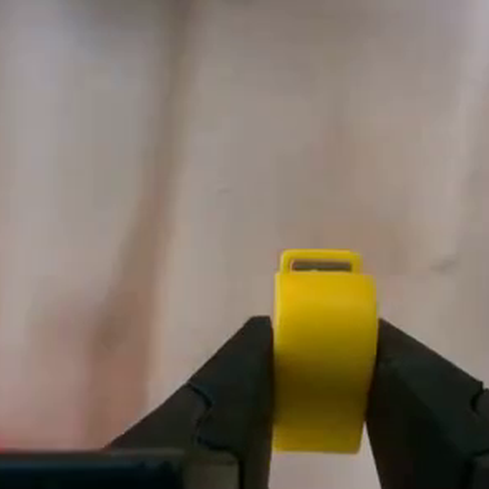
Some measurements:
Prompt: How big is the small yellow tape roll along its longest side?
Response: 39 mm

